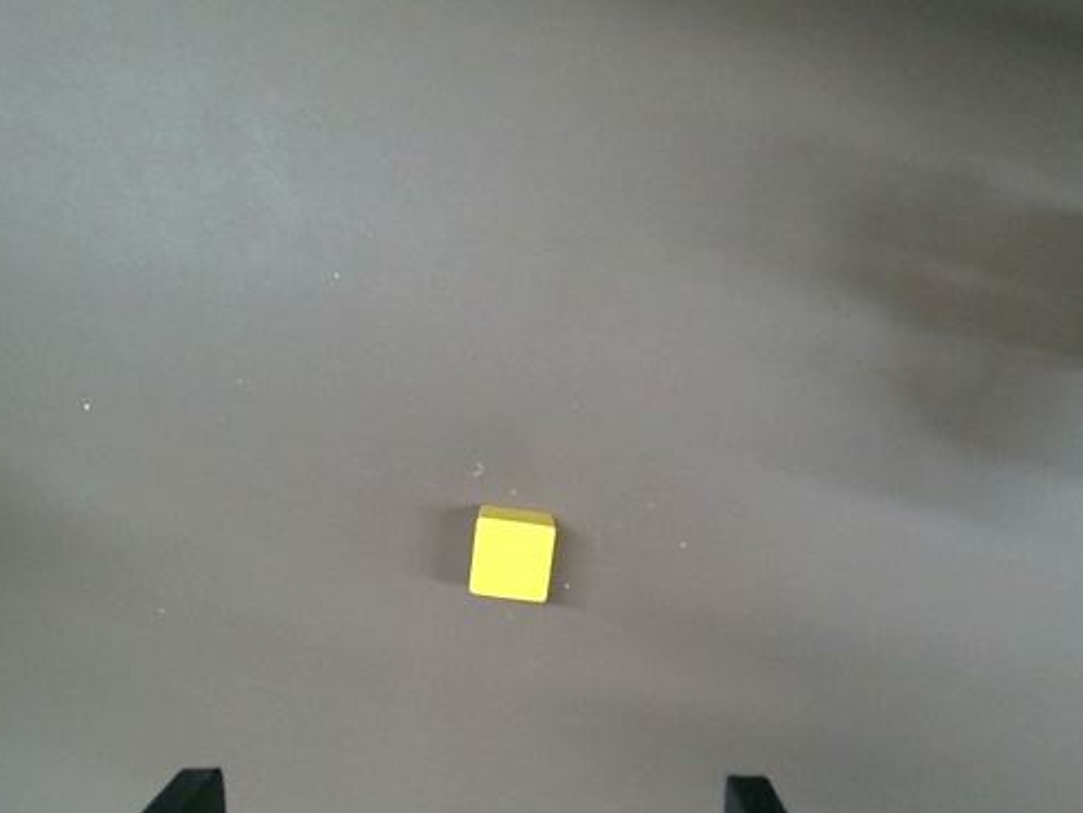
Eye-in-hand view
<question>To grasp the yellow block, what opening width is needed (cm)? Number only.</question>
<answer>5.0</answer>
